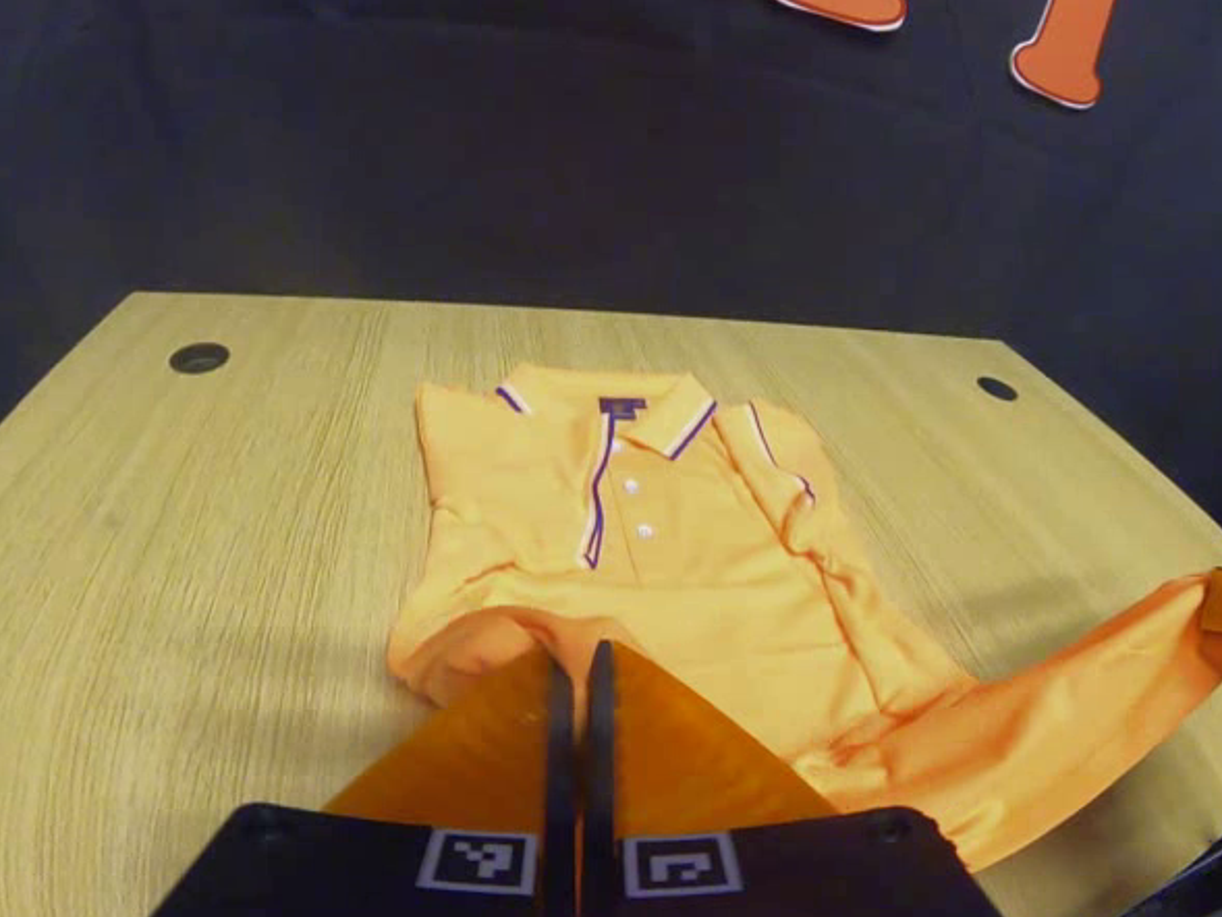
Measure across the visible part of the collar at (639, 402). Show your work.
True size: about 15.3 cm
Edges: (528, 365), (703, 424)
Size in pixels = sqrt((703 - 528)^2 + (424 - 365)^2) = 185 px
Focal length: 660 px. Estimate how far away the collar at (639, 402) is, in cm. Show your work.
Depth = focal length * true size / size in pixels = 660 * 15.3 / 185 = 54.6 cm
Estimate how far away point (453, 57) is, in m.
0.523
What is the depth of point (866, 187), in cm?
62.9
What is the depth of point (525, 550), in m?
0.375
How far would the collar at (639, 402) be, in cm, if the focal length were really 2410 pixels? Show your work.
Depth = focal length * true size / size in pixels = 2410 * 15.3 / 185 = 199.3 cm
